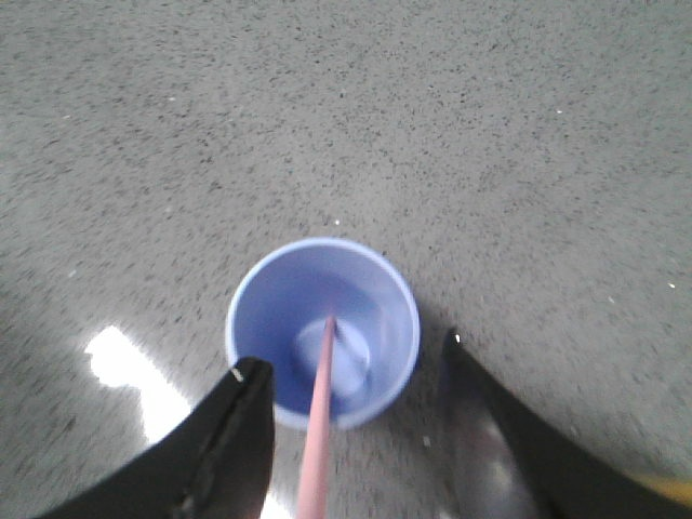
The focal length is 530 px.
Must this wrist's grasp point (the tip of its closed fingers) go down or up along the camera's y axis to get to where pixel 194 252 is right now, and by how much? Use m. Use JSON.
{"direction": "up", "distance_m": 0.028}

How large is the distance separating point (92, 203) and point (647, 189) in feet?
1.194

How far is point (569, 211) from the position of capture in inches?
13.83

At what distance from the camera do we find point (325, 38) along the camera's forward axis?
1.285ft

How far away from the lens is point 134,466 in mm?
74

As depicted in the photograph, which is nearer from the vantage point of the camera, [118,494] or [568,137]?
[118,494]

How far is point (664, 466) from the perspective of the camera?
0.302 m

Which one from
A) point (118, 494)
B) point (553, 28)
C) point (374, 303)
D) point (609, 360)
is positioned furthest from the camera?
point (553, 28)

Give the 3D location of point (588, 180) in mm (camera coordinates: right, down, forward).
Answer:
(165, -45, 359)

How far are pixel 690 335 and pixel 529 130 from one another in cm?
16.4

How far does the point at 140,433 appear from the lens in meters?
0.301

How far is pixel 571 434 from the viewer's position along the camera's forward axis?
0.306 meters

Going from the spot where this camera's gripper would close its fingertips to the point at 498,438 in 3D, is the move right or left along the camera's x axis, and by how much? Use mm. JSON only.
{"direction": "right", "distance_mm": 20}

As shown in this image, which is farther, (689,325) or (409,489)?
(689,325)

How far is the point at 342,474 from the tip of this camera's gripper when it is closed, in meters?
0.203

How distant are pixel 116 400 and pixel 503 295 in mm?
238

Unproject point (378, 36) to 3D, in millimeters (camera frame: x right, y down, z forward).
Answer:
(27, -155, 393)

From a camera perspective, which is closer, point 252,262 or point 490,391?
point 490,391

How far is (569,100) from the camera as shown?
0.379 metres

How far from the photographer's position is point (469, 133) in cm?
36.9

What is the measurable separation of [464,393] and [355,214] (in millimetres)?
258

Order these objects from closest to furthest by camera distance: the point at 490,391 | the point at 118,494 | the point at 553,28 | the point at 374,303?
the point at 118,494
the point at 490,391
the point at 374,303
the point at 553,28

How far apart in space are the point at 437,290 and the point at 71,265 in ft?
0.745

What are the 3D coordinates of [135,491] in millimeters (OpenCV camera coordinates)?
(-26, 31, 67)

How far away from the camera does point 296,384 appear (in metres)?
0.287

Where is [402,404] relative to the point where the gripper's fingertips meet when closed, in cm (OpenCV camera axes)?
(3.2, 5.9, 19.2)

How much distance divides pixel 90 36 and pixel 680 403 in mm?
457
